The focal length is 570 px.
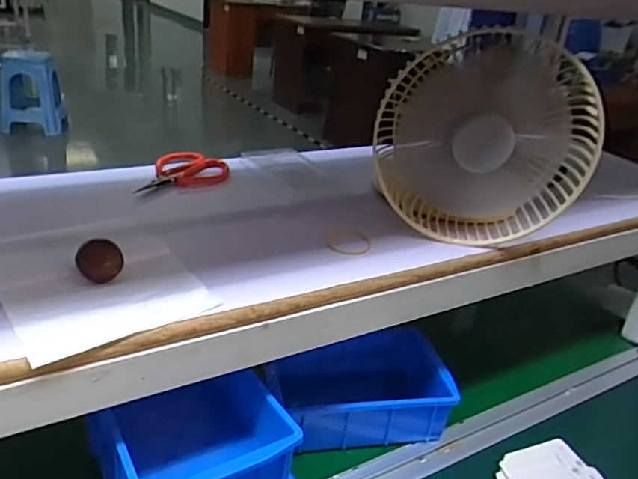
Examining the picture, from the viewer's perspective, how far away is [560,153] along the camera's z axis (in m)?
0.52

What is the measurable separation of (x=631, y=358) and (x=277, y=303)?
0.60 metres

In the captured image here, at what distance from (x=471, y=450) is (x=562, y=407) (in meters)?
0.18

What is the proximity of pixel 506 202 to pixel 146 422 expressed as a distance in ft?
1.33

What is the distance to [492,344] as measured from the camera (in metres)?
1.05

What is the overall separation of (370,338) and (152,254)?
31.6 cm

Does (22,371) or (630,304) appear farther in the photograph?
(630,304)

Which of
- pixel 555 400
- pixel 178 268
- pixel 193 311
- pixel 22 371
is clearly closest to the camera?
pixel 22 371

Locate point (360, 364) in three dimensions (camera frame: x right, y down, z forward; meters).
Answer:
(0.050, 0.149, 0.687)

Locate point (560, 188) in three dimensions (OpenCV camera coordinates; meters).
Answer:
(0.227, -0.048, 0.539)

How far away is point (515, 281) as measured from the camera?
1.950ft

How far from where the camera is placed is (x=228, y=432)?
0.53 metres

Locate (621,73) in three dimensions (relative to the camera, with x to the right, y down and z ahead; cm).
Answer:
(130.7, -71.7, 248.4)

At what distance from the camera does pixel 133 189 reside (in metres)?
0.58

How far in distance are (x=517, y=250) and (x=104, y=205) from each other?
413 mm

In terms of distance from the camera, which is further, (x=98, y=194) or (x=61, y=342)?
(x=98, y=194)

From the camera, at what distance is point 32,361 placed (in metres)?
0.35

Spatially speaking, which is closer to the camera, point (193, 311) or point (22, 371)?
point (22, 371)

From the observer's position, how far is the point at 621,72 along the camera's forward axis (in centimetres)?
247.7

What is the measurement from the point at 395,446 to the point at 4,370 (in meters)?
0.42

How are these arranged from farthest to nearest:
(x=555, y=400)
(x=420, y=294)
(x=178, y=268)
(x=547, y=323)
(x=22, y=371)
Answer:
(x=547, y=323) → (x=555, y=400) → (x=420, y=294) → (x=178, y=268) → (x=22, y=371)

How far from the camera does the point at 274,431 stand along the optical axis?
1.586ft

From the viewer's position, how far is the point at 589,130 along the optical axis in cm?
50.6
